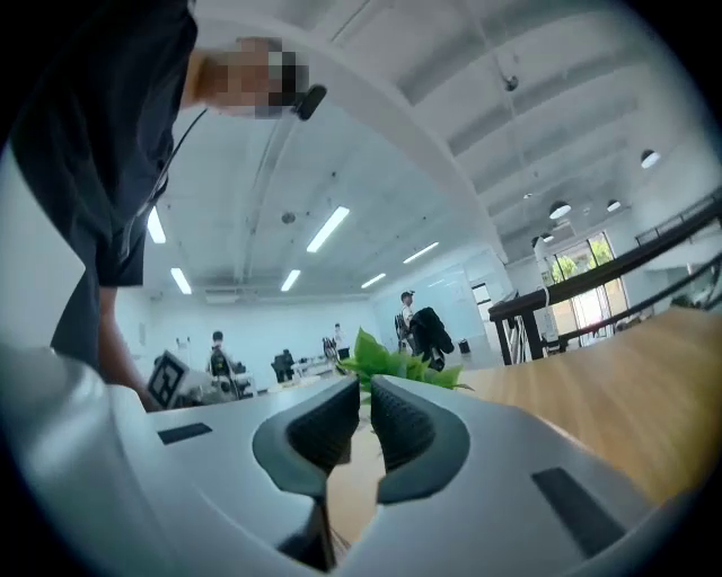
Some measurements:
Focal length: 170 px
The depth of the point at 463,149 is 224 cm.
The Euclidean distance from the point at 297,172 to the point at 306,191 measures 41 cm.
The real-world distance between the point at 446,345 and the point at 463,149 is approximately 330 cm.
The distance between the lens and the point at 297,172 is 226 cm.
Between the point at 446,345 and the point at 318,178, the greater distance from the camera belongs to the point at 318,178.
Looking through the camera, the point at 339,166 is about 238 cm away.
